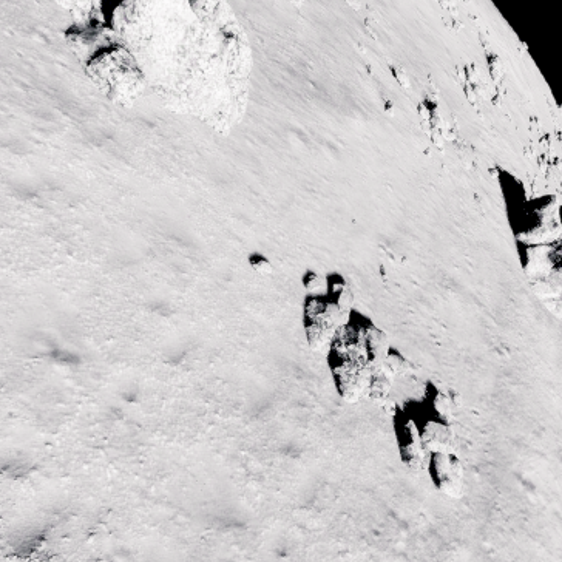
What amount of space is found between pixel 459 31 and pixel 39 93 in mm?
33109

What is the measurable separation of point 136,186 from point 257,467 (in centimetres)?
661

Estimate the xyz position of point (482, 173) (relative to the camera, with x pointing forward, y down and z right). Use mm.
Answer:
(29408, -5689, 10827)

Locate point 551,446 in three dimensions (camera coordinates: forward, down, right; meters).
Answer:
(20.80, 6.80, 10.77)

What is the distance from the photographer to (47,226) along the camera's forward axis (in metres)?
8.87

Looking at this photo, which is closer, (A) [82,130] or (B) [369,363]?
(A) [82,130]

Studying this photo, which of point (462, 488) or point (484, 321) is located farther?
point (484, 321)

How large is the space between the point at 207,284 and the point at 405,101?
18.1 metres

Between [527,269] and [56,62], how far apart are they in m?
24.8

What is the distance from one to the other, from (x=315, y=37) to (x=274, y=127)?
707cm

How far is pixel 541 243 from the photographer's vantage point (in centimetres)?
2918

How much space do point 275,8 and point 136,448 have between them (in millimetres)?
17906

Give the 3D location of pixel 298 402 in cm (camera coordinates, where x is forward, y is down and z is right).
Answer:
(1144, 287, 37)

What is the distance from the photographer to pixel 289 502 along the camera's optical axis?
32.1ft

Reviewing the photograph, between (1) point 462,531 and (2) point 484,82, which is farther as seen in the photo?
(2) point 484,82

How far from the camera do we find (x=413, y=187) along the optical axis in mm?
22027

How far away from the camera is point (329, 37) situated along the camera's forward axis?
22159mm

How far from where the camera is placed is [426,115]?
26124mm

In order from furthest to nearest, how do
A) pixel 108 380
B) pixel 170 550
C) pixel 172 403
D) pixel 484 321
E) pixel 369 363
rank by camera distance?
pixel 484 321
pixel 369 363
pixel 172 403
pixel 108 380
pixel 170 550

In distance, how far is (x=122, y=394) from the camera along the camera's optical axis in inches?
328

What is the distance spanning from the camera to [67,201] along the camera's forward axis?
944cm

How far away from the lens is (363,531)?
10877mm

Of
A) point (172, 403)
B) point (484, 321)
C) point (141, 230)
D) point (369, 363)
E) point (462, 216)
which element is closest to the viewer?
point (172, 403)
